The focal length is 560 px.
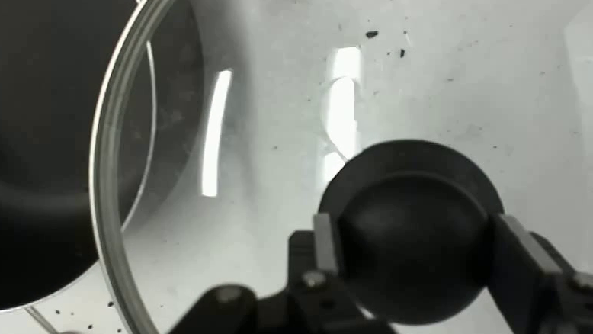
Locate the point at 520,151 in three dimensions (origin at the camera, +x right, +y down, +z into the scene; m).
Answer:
(0.134, -0.009, 0.333)

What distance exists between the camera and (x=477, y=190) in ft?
0.572

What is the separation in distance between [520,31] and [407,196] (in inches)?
7.69

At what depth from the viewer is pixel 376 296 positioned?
170mm

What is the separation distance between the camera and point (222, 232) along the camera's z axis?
0.381 metres

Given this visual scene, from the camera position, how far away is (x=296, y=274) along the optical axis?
0.135 metres

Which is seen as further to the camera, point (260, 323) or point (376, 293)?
point (376, 293)

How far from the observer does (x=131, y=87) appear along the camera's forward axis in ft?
0.759

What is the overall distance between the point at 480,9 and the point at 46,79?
0.277 m

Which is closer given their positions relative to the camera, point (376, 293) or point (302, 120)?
point (376, 293)

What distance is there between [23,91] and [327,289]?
0.329m

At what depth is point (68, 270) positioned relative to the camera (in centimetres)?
31.4

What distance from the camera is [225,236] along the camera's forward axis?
14.98 inches

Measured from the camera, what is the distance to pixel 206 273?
1.282ft

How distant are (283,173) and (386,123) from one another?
0.073 m

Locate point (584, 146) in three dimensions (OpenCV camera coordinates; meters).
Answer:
(0.170, -0.012, 0.326)

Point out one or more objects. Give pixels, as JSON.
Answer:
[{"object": "glass lid", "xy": [444, 104]}]

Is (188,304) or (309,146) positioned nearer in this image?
(309,146)
